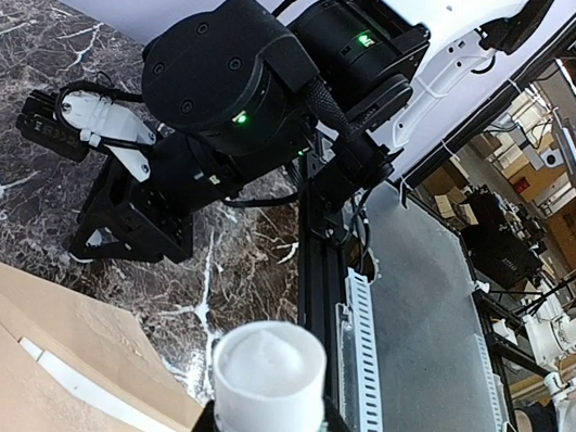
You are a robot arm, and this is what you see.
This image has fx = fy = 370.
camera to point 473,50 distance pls That's 34.5 cm.
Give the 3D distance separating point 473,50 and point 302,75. I get 28.3 cm.
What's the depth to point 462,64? The depth is 36.2 cm.
